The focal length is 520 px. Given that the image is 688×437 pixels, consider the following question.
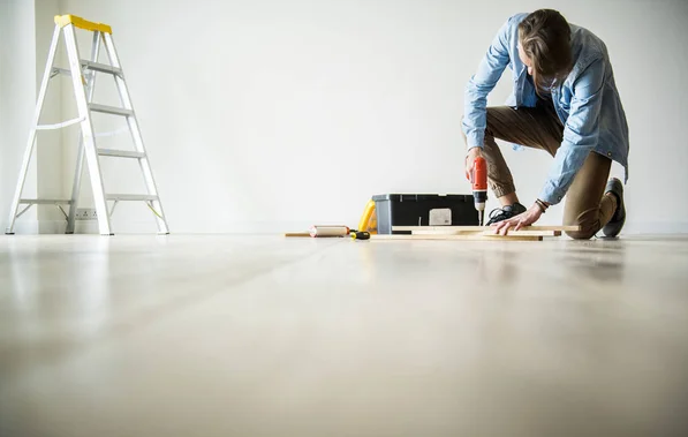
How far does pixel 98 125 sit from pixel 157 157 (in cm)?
69

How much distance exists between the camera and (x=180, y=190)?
4.71 meters

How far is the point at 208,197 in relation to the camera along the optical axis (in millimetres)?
4677

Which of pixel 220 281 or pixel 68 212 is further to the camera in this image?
pixel 68 212

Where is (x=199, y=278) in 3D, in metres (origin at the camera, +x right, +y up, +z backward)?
(-0.22, -0.09, -0.79)

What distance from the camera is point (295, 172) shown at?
4.56 metres

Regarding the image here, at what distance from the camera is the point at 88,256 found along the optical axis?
1.28m

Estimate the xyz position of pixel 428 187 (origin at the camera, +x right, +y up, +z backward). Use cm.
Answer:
(70, 26, -436)

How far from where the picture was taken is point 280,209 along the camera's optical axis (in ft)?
15.0

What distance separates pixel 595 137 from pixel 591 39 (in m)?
0.42

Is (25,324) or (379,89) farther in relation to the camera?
(379,89)

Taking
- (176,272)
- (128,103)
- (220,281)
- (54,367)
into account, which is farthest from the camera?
(128,103)

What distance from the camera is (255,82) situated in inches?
182

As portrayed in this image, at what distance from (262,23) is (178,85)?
3.09ft

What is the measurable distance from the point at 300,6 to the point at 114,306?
14.7 ft

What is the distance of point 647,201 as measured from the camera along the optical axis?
168 inches

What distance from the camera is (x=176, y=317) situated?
0.44 m

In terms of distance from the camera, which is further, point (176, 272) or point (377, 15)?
point (377, 15)

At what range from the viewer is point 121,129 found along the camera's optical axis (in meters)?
4.86

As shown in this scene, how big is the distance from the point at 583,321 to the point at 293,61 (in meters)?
4.45

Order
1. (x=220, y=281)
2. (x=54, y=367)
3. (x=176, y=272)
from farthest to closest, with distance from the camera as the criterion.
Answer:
(x=176, y=272)
(x=220, y=281)
(x=54, y=367)

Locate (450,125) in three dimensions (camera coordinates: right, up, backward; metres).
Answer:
(0.89, 0.78, -4.38)

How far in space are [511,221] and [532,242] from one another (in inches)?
4.9
